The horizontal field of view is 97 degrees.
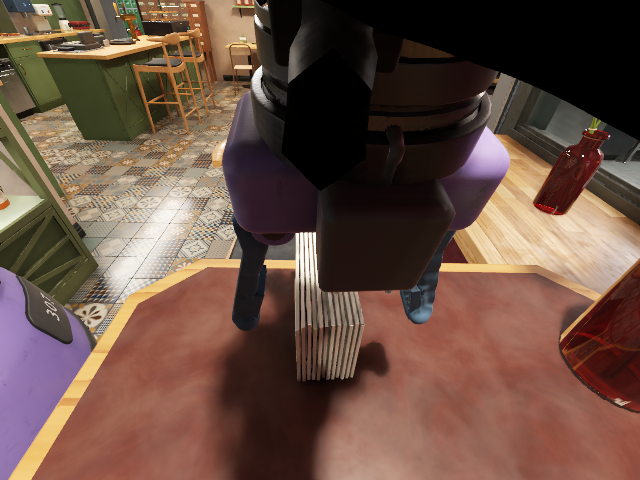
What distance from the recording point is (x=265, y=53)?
0.065 m

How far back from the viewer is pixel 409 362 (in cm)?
27.6

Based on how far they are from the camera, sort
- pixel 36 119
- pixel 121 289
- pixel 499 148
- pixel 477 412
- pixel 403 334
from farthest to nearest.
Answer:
pixel 36 119
pixel 121 289
pixel 403 334
pixel 477 412
pixel 499 148

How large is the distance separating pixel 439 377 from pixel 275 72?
288 millimetres

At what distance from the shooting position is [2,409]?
29.5cm

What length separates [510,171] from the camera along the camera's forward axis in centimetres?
98.0

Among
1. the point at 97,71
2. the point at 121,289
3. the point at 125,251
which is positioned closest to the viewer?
the point at 121,289

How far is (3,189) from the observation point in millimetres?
1581

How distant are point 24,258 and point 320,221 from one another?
6.521ft

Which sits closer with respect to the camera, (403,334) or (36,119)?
(403,334)

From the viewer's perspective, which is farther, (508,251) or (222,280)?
(508,251)

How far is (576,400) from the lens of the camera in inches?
9.96

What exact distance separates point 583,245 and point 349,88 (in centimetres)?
90.5

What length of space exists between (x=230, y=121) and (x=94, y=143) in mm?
1743

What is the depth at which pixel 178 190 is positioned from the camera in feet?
8.798

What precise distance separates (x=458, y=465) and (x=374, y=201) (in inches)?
9.87

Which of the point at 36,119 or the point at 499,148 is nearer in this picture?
the point at 499,148

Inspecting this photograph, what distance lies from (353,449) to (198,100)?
605.2 cm

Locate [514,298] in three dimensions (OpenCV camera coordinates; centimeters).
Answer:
(23.5, 7.1, 34.2)

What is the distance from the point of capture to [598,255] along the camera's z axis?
648 mm

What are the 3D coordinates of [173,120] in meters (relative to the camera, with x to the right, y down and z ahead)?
(-2.200, -1.795, 4.246)

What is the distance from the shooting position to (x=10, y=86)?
3.856 meters

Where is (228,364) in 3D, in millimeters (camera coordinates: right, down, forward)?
(-87, 118, 269)
